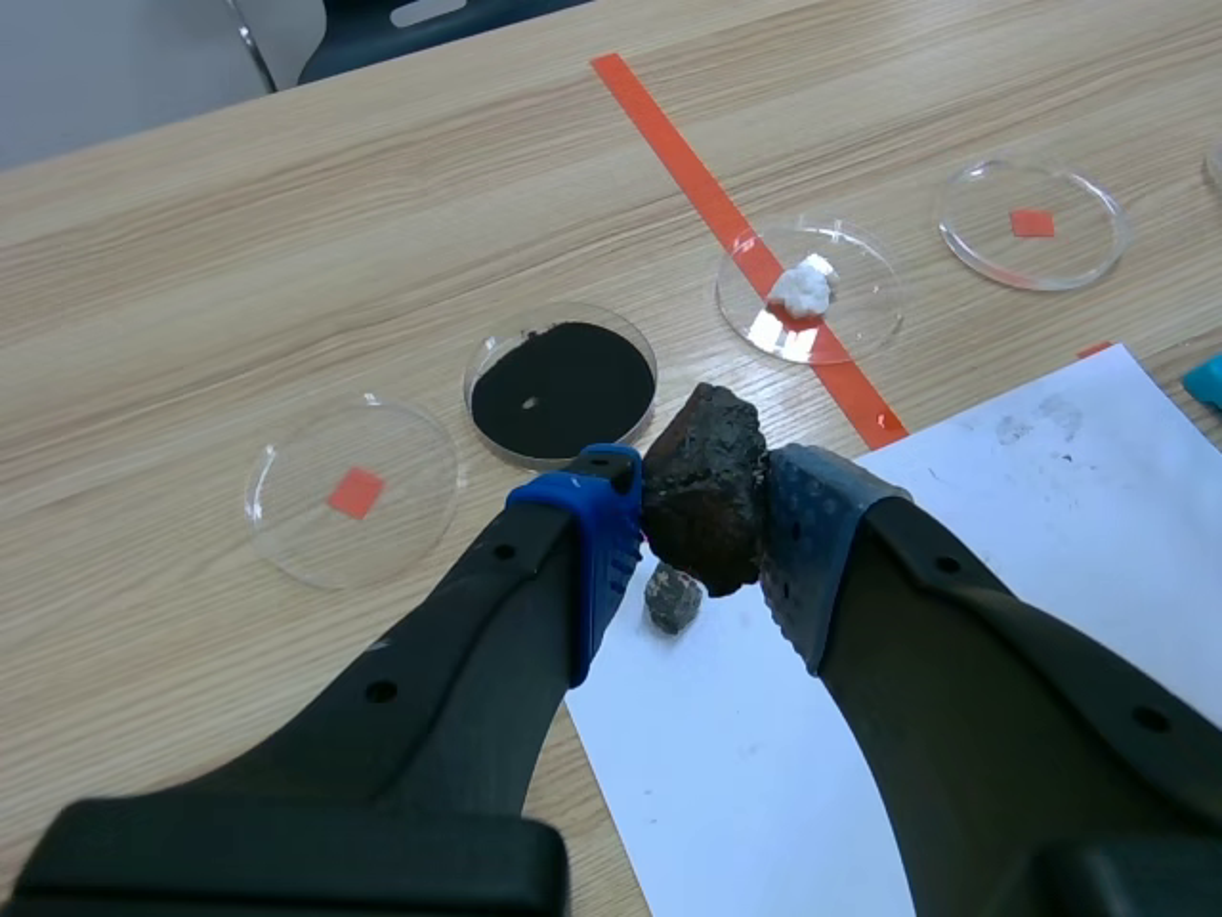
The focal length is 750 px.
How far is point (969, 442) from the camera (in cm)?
32.4
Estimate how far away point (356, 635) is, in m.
0.291
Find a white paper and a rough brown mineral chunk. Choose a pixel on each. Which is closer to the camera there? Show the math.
White paper: at (1079, 486), depth ≈ 31.2 cm
Rough brown mineral chunk: at (707, 467), depth ≈ 14.0 cm
Depths: 14.0 < 31.2
Closer to the camera: rough brown mineral chunk
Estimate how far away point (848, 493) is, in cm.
11.7
